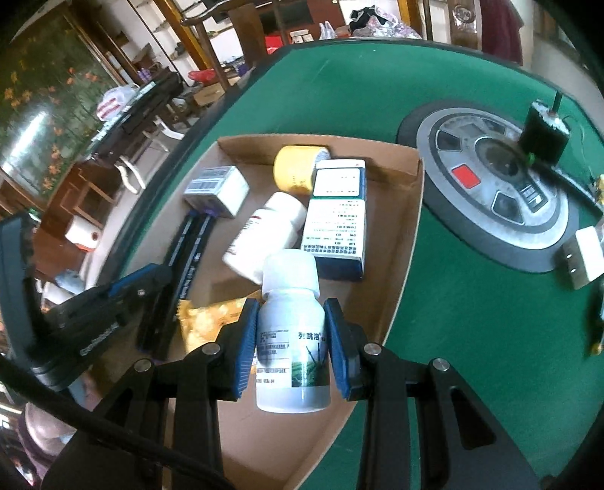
Is the blue-and-white carton at (337,215) under 6 centimetres wide? -> yep
What horizontal direction, left or right, takes the crumpled yellow packet to the blue-and-white carton at (337,215) in this picture? -> right
If the blue-and-white carton at (337,215) marks the destination, how far should the yellow roll at (298,169) travel left/right, up/down and forward/back as the camera sees it? -> right 2.3 centimetres, then down 3.5 centimetres, then back 2.1 centimetres
Toward the crumpled yellow packet in the image: is the blue-and-white carton at (337,215) moved up or down? -> down
